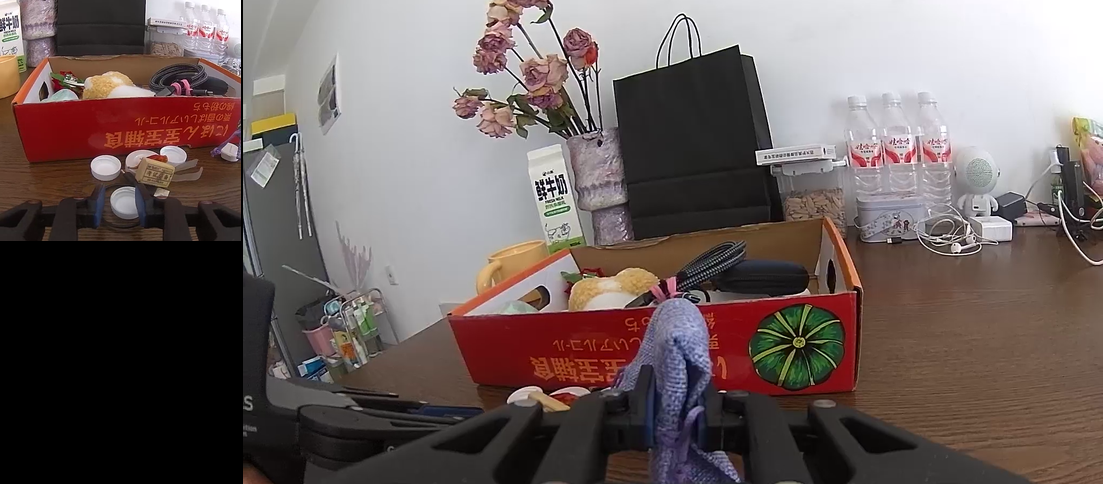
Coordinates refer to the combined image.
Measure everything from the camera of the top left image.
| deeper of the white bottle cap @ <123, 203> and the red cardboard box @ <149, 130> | The red cardboard box. |
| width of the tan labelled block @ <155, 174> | 2.3cm. |
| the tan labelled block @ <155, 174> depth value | 18.0cm. |
